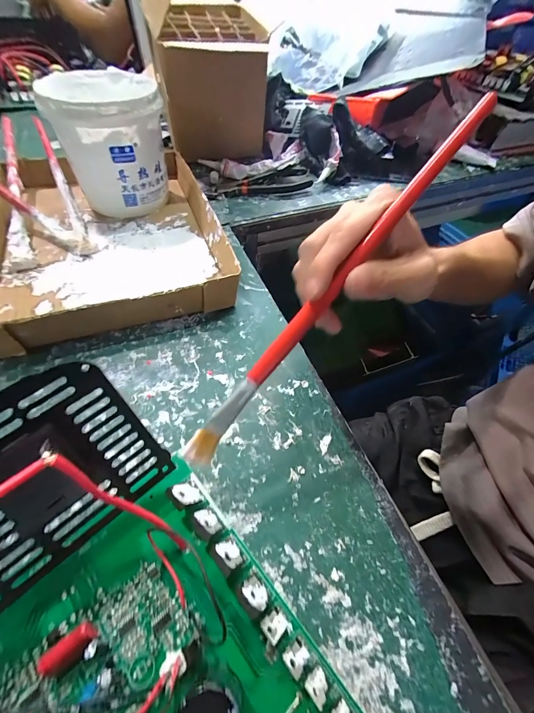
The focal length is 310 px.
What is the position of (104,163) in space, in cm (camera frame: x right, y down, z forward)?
(-17.7, -21.0, 33.6)

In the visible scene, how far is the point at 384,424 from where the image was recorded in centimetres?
45.0

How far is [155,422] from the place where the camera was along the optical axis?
23.4cm

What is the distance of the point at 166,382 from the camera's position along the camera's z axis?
0.26 meters

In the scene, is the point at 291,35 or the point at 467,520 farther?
the point at 291,35

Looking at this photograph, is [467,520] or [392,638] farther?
[467,520]

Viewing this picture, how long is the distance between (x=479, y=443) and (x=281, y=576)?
0.939 feet

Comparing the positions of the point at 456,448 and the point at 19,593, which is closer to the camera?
the point at 19,593

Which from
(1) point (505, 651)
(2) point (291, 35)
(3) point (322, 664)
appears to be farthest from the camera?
(2) point (291, 35)

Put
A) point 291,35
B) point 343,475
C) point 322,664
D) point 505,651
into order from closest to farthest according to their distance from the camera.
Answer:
point 322,664 < point 343,475 < point 505,651 < point 291,35

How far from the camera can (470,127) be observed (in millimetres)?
175

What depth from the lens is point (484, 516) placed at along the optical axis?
12.02 inches

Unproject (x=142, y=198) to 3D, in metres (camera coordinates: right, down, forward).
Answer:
(-0.153, -0.195, 0.383)

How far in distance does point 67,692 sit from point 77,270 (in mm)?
329

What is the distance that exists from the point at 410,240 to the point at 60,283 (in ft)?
1.05

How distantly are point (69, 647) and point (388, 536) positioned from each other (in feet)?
0.59

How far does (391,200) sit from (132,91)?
0.37 meters

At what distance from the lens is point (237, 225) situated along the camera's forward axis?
0.40 m

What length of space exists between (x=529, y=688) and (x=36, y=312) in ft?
1.77

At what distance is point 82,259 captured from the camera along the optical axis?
0.34 meters

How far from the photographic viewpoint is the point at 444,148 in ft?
0.58

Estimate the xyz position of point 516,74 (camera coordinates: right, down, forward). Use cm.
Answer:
(43.8, -49.4, 54.4)

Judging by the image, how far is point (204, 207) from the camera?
375 mm
